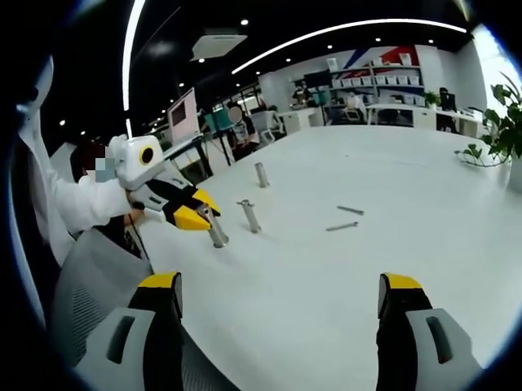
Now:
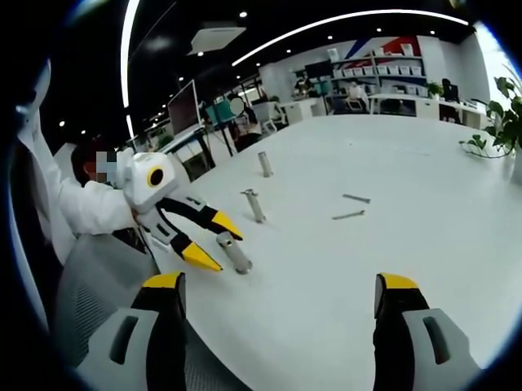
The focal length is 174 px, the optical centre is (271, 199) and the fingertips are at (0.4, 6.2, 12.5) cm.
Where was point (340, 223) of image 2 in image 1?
[334, 234]
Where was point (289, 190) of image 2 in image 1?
[284, 201]
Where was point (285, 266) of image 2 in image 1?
[280, 275]
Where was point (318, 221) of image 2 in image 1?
[313, 232]
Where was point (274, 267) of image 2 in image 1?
[269, 276]
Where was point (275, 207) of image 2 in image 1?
[270, 217]
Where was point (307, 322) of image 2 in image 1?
[301, 328]
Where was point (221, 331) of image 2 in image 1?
[216, 336]
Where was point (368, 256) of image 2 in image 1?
[361, 265]
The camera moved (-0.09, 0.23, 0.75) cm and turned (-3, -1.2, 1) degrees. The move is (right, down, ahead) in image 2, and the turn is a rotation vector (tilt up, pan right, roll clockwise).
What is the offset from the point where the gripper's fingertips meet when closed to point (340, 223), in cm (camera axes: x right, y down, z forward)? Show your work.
Same point in image 1: (334, 234)
Lens distortion: small
With the camera's turn undone = (334, 234) rotated by (3, 1.2, -1) degrees = (338, 224)
Shift in x = 338 − 340 = -2 px, too small to triangulate
Depth by eye ≈ 24.2 cm
Right of the camera ≈ 10.2 cm
Down from the camera ≈ 3.7 cm
From the fingertips = (right, down, depth) − fingertips = (10.2, 3.7, 24.2) − (0.4, 6.2, 12.5) = (9.8, -2.5, 11.7) cm
Would the fingertips close on that exact spot? no
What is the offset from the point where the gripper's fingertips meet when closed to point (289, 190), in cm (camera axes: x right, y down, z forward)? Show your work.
Same point in image 1: (284, 201)
Lens distortion: small
With the camera's turn undone = (284, 201) rotated by (3, 1.2, -1) degrees = (288, 192)
Shift in y = 192 − 190 = 2 px, too small to triangulate
Depth by eye ≈ 36.6 cm
Right of the camera = (x − centre x) × depth / focal length = (289 − 271) × 36.6 / 174 = 3.8 cm
Down from the camera = (y − centre y) × depth / focal length = (190 − 199) × 36.6 / 174 = -1.9 cm
From the fingertips = (right, down, depth) − fingertips = (3.8, -1.9, 36.6) − (0.4, 6.2, 12.5) = (3.4, -8.1, 24.1) cm
Would the fingertips close on that exact spot? no
